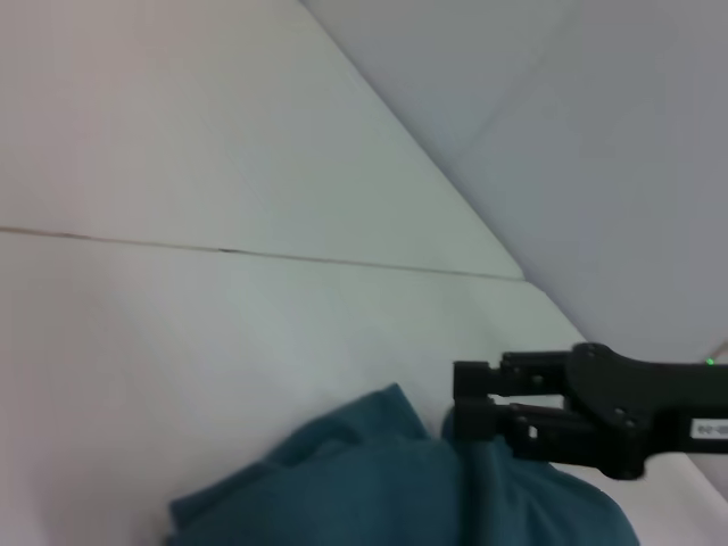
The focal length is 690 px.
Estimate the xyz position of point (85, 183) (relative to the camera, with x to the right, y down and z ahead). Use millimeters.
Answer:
(-156, -54, 401)

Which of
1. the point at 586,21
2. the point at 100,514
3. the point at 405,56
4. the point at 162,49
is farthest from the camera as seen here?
the point at 405,56

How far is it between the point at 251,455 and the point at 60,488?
93mm

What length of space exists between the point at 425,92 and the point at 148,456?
0.744 metres

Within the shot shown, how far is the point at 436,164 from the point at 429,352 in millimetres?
453

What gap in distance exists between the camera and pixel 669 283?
73.4cm

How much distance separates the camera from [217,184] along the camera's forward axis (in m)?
0.498

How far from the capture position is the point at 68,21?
533 mm

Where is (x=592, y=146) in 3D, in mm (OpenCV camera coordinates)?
(267, -150, 793)

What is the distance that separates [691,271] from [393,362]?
410 millimetres

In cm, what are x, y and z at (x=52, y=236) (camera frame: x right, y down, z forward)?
(-15.3, -2.1, 35.3)

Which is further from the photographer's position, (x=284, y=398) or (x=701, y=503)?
(x=701, y=503)

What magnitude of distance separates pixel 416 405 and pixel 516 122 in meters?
0.510

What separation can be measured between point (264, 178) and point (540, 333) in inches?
12.79

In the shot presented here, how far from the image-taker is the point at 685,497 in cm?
62.5

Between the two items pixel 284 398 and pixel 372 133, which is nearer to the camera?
pixel 284 398

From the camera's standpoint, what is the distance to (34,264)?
1.085 ft

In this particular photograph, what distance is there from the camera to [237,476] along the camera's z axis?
29.6 centimetres

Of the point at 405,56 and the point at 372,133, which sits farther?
the point at 405,56

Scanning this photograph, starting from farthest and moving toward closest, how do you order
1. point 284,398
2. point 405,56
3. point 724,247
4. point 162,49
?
point 405,56 > point 724,247 > point 162,49 > point 284,398

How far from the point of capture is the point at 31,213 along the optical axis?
13.95 inches

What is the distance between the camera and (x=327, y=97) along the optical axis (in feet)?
2.666

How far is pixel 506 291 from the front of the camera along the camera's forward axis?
0.727m
